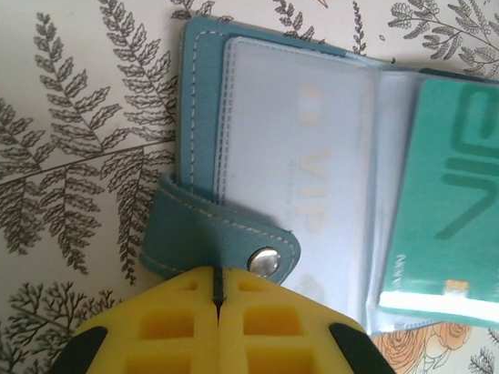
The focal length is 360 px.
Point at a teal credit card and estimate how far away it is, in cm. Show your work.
Pixel: (441, 274)
Edge pixels: (438, 318), (469, 83)
Size in the image = sqrt((469 - 438)^2 + (318 - 83)^2) = 237 px
True size ≈ 8.7 cm
Distance from the camera = focal length * true size / size in the image = 360 * 8.7 / 237 = 13.2 cm
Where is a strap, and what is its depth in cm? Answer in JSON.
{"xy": [192, 232], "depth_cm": 8.9}
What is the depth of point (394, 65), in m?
0.137
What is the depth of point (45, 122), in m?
0.082
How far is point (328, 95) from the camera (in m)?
0.110
